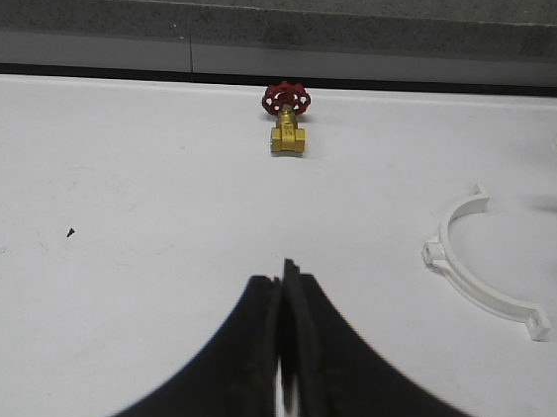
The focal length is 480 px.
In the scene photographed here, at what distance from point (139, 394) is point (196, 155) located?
0.239 m

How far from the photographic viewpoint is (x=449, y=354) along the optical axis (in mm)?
361

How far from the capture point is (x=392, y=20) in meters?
0.511

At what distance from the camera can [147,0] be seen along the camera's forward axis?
1.618ft

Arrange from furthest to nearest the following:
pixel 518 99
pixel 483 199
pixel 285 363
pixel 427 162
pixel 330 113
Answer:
pixel 518 99 → pixel 330 113 → pixel 427 162 → pixel 483 199 → pixel 285 363

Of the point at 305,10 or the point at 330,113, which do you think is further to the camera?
the point at 330,113

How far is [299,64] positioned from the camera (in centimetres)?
56.1

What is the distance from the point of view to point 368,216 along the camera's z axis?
0.447 meters

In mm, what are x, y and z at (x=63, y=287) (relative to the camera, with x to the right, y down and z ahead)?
(-164, 60, 376)

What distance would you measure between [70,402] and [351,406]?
30.7 centimetres

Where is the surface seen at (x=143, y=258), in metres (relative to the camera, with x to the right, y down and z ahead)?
(-0.110, 0.041, 0.399)

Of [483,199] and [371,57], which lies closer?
[483,199]

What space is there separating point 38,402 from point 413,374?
0.824ft

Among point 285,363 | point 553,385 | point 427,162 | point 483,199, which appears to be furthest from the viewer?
point 427,162

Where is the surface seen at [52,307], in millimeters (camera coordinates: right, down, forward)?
(-167, 73, 364)

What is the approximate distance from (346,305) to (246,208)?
0.128m

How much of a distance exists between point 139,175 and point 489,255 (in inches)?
12.81

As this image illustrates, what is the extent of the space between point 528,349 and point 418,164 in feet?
0.673

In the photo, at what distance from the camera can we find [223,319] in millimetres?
367

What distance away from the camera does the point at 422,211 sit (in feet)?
1.497

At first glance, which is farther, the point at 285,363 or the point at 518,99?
the point at 518,99

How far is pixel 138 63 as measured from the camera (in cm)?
55.7

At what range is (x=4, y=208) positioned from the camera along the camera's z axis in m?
0.423
